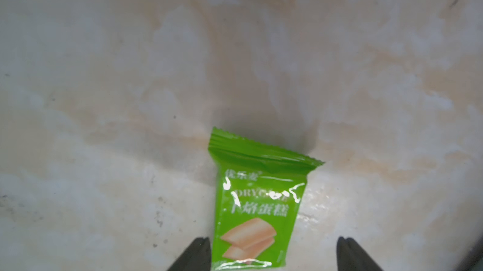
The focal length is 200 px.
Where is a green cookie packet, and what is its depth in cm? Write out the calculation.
Location: (261, 178)
Edges: (230, 269), (268, 145)
Span in pixels = sqrt((268 - 230)**2 + (269 - 145)**2) = 130 px
Physical span ~ 7.0 cm
Distance from the camera = focal length * physical span / span in pixels = 200 * 7.0 / 130 = 10.8 cm
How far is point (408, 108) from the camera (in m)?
0.104
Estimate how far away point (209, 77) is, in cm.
9.3
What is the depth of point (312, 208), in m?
0.125
